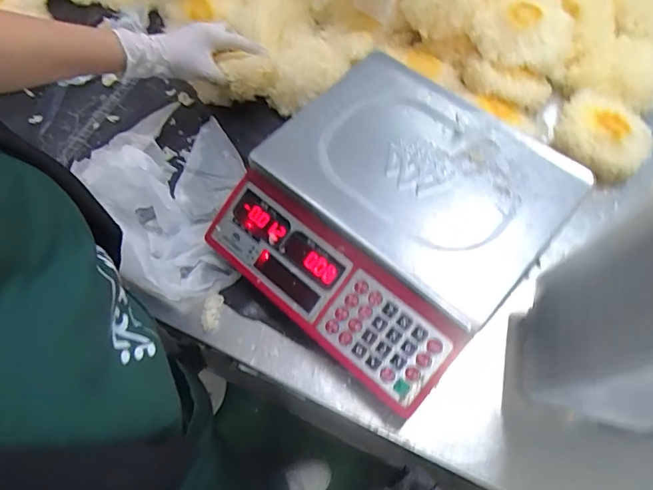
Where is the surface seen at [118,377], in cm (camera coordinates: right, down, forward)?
(-13.7, 8.7, 30.8)

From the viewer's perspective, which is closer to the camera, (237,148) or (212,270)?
(212,270)

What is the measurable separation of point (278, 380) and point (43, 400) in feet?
0.93

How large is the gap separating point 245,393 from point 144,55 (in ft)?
2.90

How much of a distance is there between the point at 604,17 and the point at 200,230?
1.927ft

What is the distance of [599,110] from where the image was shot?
60.2 centimetres

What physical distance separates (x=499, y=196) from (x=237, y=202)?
28.4 centimetres

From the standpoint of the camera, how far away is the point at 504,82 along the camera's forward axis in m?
0.60

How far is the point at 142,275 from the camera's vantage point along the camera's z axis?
0.53 m

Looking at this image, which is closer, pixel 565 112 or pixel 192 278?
pixel 192 278

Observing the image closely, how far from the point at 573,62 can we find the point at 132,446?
0.71m

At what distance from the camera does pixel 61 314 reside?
0.28 m

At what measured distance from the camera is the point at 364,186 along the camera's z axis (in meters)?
0.49

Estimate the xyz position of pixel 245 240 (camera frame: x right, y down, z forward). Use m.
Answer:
(-0.091, -0.005, 0.525)

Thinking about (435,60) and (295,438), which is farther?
(295,438)

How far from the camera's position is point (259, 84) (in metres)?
0.66

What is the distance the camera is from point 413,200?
0.48 metres

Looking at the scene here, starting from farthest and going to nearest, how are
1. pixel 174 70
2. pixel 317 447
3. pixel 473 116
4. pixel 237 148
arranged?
pixel 317 447, pixel 237 148, pixel 174 70, pixel 473 116

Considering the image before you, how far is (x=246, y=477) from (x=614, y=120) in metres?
1.09

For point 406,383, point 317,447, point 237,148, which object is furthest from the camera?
point 317,447

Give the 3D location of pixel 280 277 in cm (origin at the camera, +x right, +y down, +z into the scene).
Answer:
(-5.0, 3.6, 50.6)

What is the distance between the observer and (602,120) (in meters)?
0.60

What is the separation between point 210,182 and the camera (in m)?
0.62
